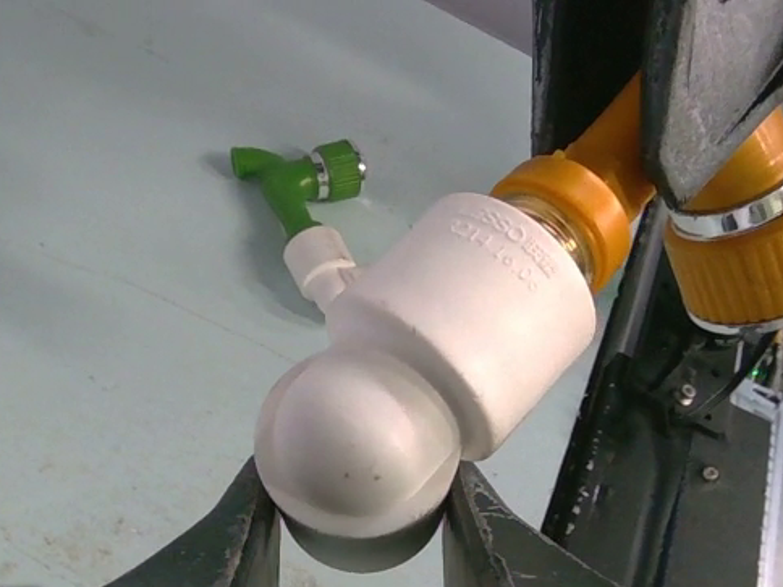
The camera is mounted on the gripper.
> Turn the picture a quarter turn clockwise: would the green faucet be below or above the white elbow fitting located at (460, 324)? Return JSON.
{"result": "above"}
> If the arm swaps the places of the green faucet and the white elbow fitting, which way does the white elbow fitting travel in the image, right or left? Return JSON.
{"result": "left"}
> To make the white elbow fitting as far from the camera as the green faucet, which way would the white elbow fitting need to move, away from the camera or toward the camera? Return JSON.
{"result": "away from the camera"}
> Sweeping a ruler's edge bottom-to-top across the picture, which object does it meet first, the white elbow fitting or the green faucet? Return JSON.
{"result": "the white elbow fitting"}
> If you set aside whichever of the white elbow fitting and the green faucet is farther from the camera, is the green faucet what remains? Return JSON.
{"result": "no"}
